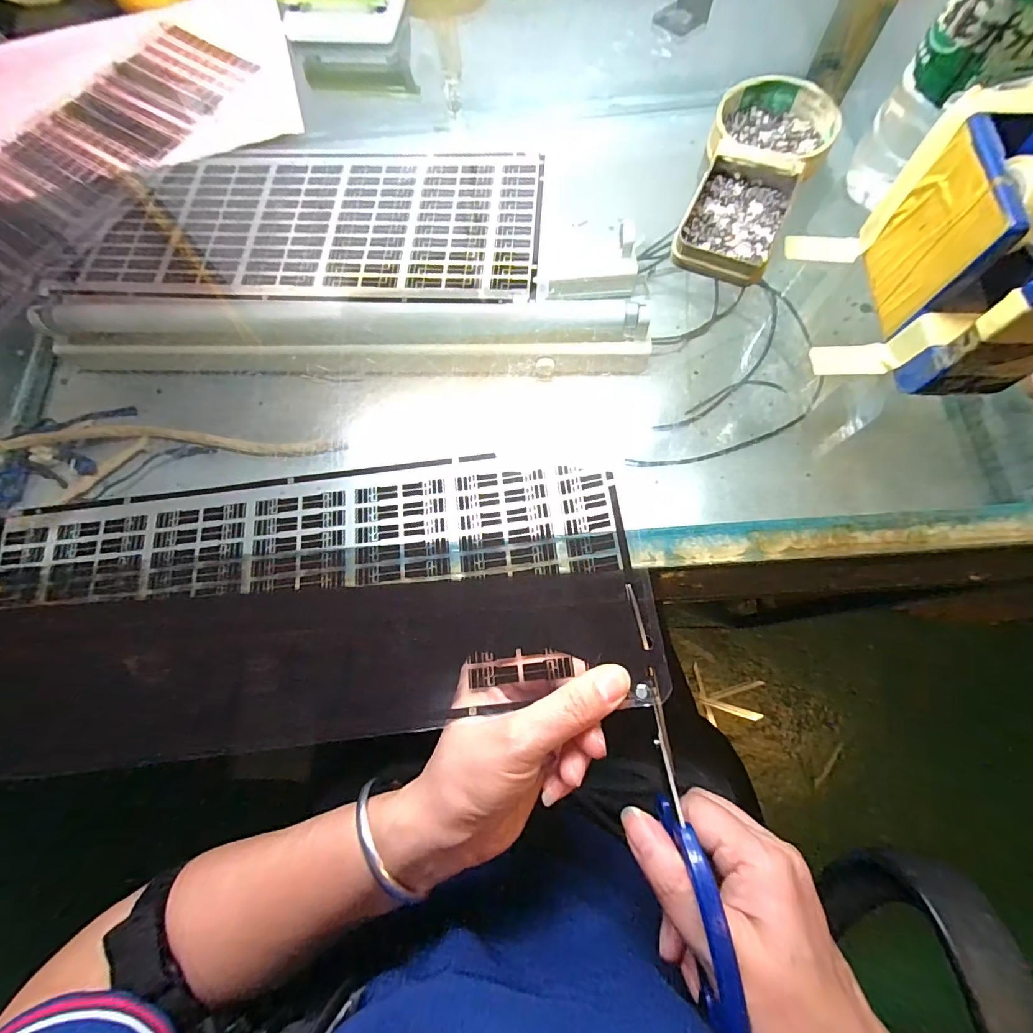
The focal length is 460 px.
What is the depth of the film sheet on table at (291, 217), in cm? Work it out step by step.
Endpoints: (41, 283), (536, 286)
Real size ≈ 36.6 cm
Apparent size = √((536 − 41)² + (286 − 283)²) = 495 px
Distance = focal length × real size ÷ apparent size = 460 × 36.6 ÷ 495 = 34.0 cm
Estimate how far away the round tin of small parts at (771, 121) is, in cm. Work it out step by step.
Endpoints: (711, 127), (841, 127)
Real size ≈ 9.3 cm
Apparent size = 841 − 711 = 130 px
Distance = focal length × real size ÷ apparent size = 460 × 9.3 ÷ 130 = 32.9 cm
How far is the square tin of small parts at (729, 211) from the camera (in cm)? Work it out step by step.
Endpoints: (792, 159), (741, 286)
Real size ≈ 9.2 cm
Apparent size = √((792 − 741)² + (286 − 159)²) = 137 px
Distance = focal length × real size ÷ apparent size = 460 × 9.2 ÷ 137 = 30.9 cm
